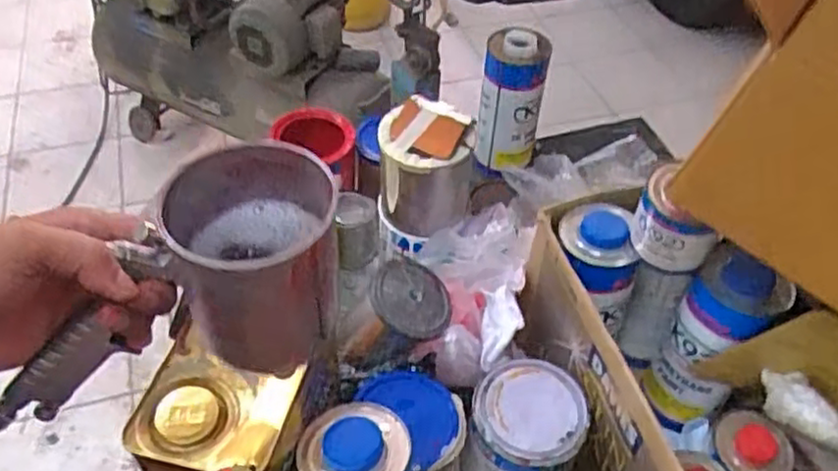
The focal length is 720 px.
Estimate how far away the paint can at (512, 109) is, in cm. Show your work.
Edges: (519, 26), (498, 174)
Real size ~ 20.6 cm
Size in pixels = sqrt((519 - 498)**2 + (174 - 26)**2) = 149 px
Distance = focal length * real size / size in pixels = 720 * 20.6 / 149 = 99.5 cm
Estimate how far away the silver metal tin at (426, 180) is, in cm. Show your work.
Edges: (414, 95), (413, 257)
Real size ~ 17.5 cm
Size in pixels = sqrt((414 - 413)**2 + (257 - 95)**2) = 162 px
Distance = focal length * real size / size in pixels = 720 * 17.5 / 162 = 77.8 cm
